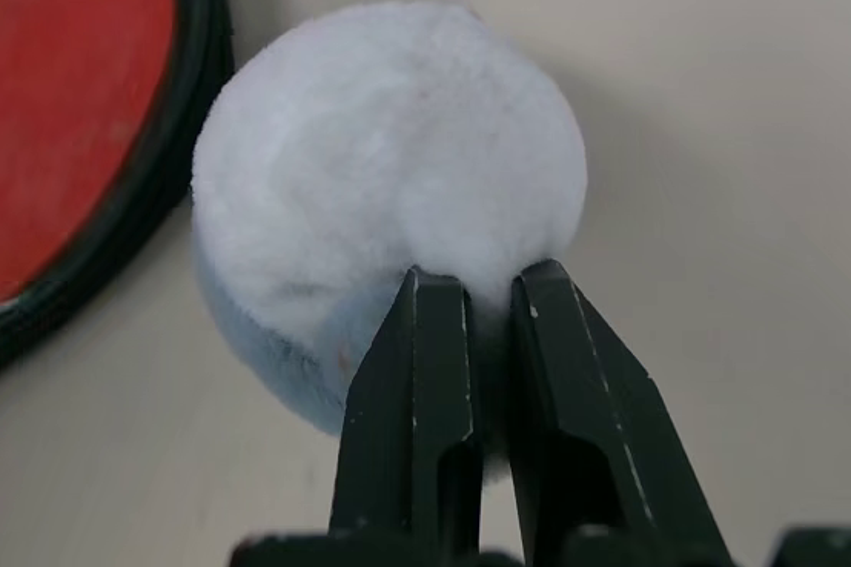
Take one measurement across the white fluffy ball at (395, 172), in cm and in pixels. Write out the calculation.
True size ≈ 6.8 cm
Endpoints: (209, 307), (540, 69)
Apparent size = √((540 − 209)² + (307 − 69)²) = 408 px
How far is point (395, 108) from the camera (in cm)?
9.1
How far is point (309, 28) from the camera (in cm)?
10.1
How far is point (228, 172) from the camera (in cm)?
9.7
